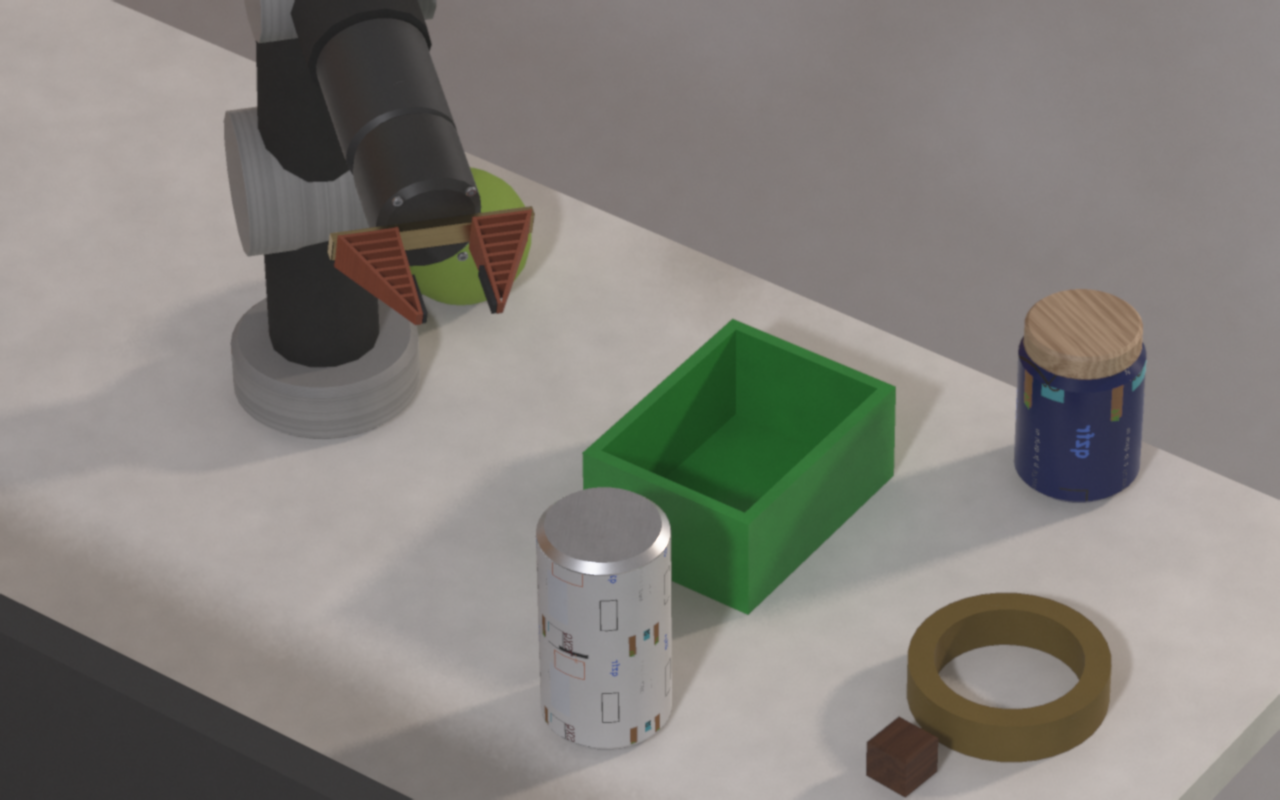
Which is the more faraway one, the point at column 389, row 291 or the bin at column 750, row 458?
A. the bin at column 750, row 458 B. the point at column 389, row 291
A

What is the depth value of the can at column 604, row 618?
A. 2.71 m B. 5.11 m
A

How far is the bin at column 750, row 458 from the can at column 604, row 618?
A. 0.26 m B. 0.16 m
A

